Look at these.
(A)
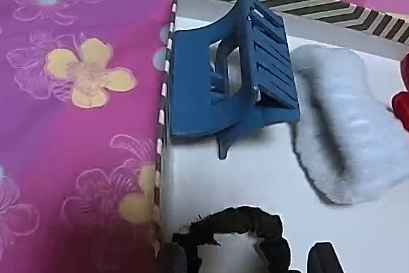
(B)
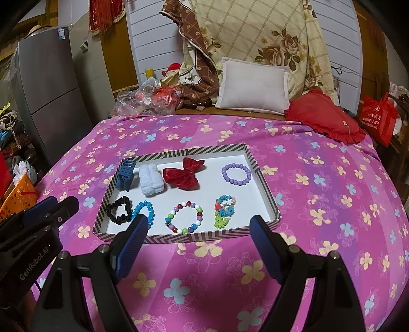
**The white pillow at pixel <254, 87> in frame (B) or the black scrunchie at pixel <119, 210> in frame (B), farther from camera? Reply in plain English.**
Of the white pillow at pixel <254, 87> in frame (B) and the black scrunchie at pixel <119, 210> in frame (B), the more distant from the viewpoint is the white pillow.

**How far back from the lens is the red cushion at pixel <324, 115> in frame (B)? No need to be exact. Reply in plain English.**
The z-distance from the camera to the red cushion at pixel <324, 115> in frame (B) is 460 millimetres.

